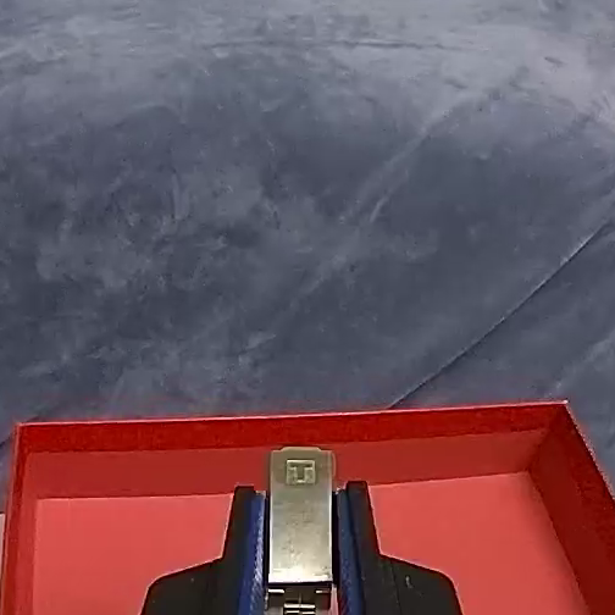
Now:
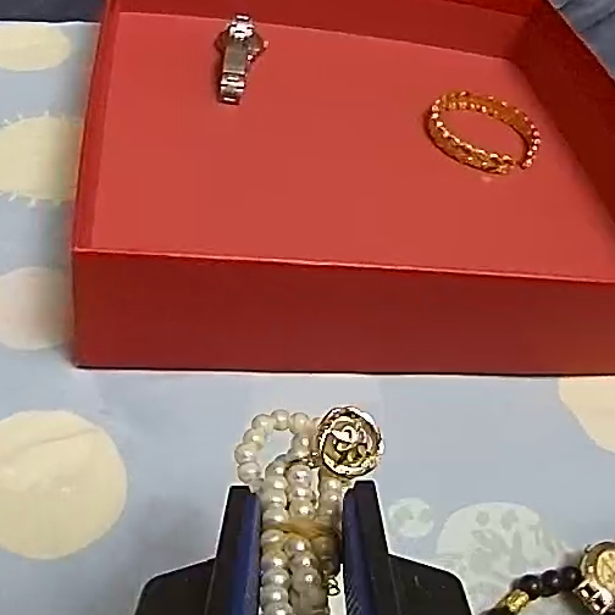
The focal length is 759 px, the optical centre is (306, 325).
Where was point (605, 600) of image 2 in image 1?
out of view
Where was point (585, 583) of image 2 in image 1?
out of view
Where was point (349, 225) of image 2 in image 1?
out of view
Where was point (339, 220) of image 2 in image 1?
out of view
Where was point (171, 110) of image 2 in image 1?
out of view
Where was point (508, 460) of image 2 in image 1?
out of view
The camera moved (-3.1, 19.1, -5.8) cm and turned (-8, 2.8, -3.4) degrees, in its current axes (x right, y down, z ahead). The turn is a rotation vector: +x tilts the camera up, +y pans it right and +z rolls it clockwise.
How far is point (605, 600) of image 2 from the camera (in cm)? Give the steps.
Same point in image 1: out of view, so can't triangulate
Depth ≈ 19.9 cm
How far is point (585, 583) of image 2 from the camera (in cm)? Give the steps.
Same point in image 1: out of view, so can't triangulate
Depth ≈ 20.2 cm
